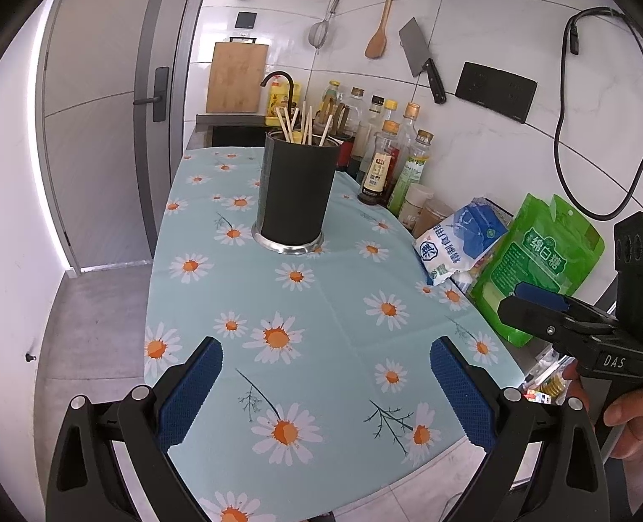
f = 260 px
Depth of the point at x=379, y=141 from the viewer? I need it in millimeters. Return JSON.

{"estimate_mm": 515}

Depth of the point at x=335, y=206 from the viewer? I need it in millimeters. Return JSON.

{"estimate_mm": 540}

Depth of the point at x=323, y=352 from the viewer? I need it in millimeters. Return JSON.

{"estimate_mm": 269}

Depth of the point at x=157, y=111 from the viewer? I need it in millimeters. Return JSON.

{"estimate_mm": 901}

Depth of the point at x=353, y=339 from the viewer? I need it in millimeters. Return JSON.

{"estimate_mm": 290}

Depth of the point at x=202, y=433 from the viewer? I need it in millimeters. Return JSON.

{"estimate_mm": 172}

